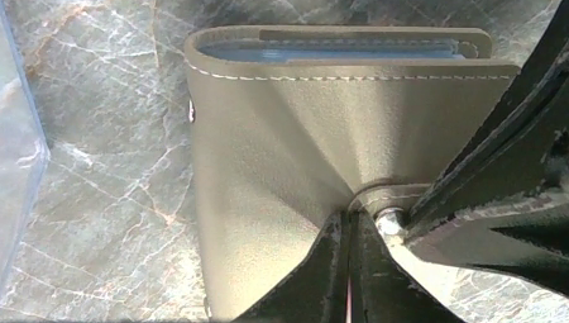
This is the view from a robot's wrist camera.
The distance from the camera to the point at (166, 95) comes out to 5 in.
The actual distance between the point at (204, 317) and the point at (166, 95) is close to 3 in.
Relative to the camera, the point at (300, 94) sits at a depth of 5 in.
The distance from the camera to the point at (204, 317) is 7 in.
The point at (63, 55) has a depth from the camera of 5 in.
